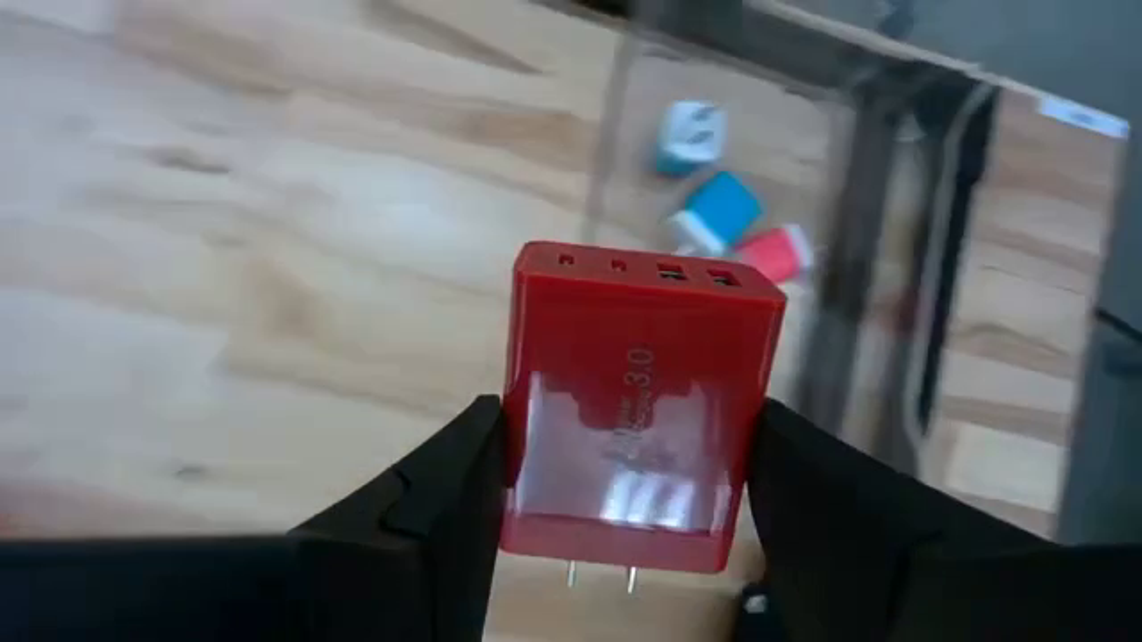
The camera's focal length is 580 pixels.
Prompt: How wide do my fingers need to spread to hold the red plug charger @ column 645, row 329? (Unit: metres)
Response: 0.041 m

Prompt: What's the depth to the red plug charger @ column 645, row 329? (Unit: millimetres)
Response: 90 mm

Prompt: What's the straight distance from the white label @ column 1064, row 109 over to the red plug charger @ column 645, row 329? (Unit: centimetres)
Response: 44.4 cm

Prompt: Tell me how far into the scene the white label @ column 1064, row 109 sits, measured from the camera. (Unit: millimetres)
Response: 375 mm

